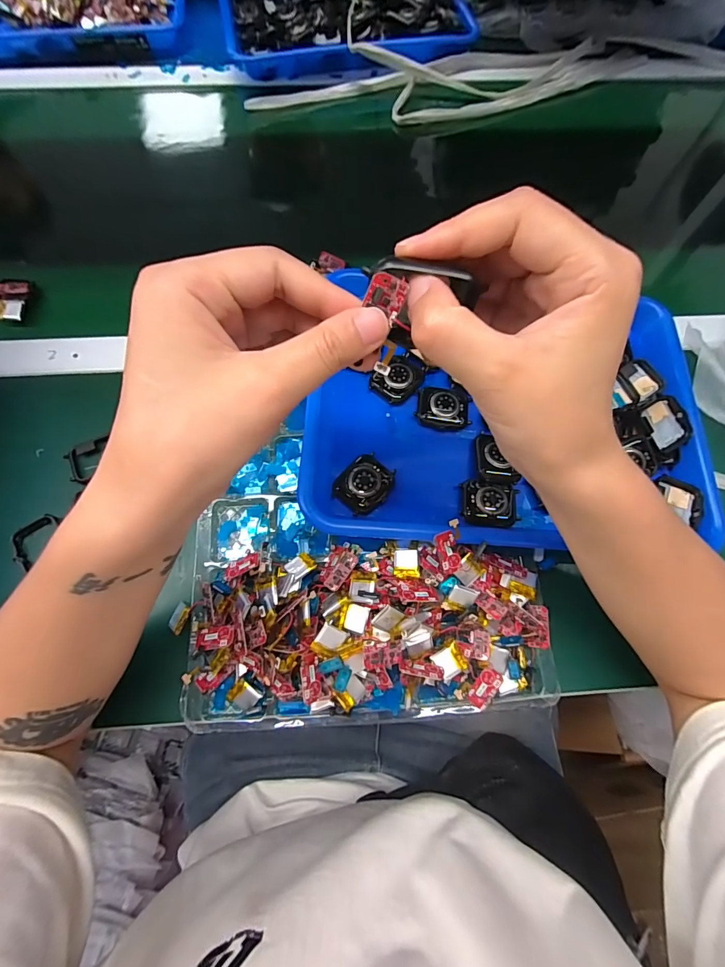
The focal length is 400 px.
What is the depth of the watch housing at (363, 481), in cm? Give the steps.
Endpoints: (382, 464), (346, 507)
Physical size ≈ 4.3 cm
Size in the image = √((382 − 346)² + (507 − 464)²) = 56 px
Depth = focal length × physical size / size in the image = 400 × 4.3 / 56 = 30.7 cm
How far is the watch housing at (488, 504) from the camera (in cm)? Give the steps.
Endpoints: (461, 504), (516, 504)
Physical size ≈ 4.2 cm
Size in the image = 516 − 461 = 55 px
Depth = focal length × physical size / size in the image = 400 × 4.2 / 55 = 30.5 cm
